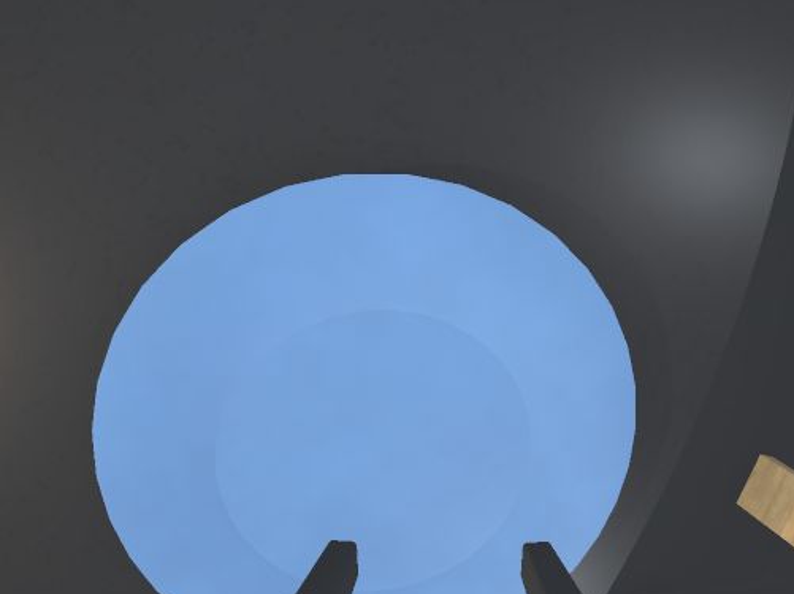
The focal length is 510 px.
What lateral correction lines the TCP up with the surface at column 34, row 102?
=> Roughly 6.5 in to the left for the surface at column 34, row 102.
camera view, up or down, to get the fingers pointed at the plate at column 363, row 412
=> Up, in the image.
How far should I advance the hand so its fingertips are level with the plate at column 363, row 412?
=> I'd say 3.9 in.
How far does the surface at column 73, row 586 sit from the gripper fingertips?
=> roughly 8.9 in
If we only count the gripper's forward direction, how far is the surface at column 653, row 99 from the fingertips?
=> About 4.2 in.
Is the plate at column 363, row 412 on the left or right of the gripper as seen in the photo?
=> My answer: left.
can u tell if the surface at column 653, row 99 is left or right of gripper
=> Right for the surface at column 653, row 99.
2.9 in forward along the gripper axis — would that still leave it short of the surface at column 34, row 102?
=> no
